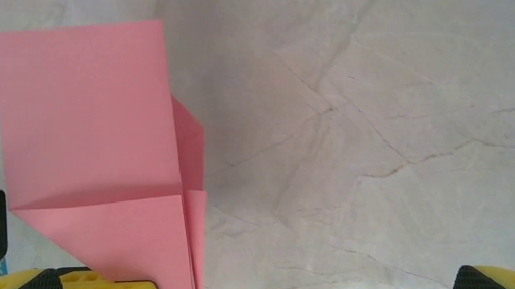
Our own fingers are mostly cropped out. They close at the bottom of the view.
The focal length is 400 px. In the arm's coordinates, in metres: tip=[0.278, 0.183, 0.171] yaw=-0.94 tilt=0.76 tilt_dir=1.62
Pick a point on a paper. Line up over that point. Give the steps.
Paper: at (103, 150)
Where the gripper would land: (441, 182)
Offset right in the picture ≈ -0.136 m
Offset up in the picture ≈ 0.021 m
Picture right, in the arm's axes = (cos(yaw), sin(yaw)) = (cos(-0.94), sin(-0.94)) = (0.590, -0.808)
Picture up, in the arm's axes = (-sin(yaw), cos(yaw)) = (0.808, 0.590)
Move = offset right · picture right + offset up · picture up = -0.136 · (0.590, -0.808) + 0.021 · (0.808, 0.590) = (-0.063, 0.122) m
Target = tip + move = (0.278, 0.183) + (-0.063, 0.122) = (0.215, 0.305) m
Distance to move = √((-0.063)² + 0.122²) = 0.137 m
Lined up before the move (within 0.02 m)? 0.137 ≥ 0.02, so no
